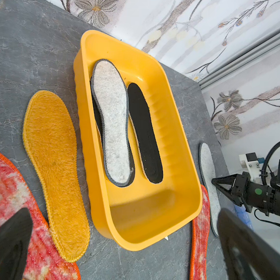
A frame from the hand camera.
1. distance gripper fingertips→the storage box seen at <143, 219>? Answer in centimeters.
26.5 centimeters, roughly.
